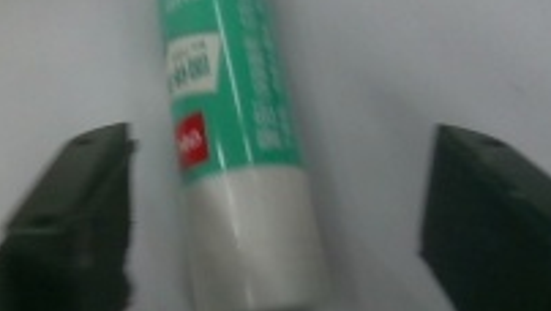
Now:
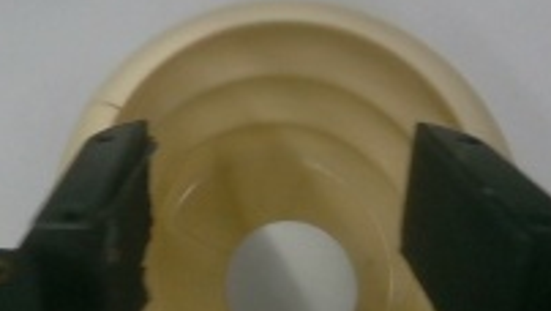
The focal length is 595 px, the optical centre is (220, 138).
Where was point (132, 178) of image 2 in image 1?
on the gripper
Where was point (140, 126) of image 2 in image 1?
on the gripper
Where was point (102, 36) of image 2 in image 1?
out of view
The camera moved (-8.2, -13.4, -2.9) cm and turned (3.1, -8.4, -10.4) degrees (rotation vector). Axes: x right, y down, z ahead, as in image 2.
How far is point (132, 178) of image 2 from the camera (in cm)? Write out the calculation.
Match in image 1: it moves with the camera, so can't triangulate
Estimated depth ≈ 8.5 cm
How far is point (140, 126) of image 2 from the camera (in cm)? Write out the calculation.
Match in image 1: it moves with the camera, so can't triangulate
Estimated depth ≈ 10.0 cm
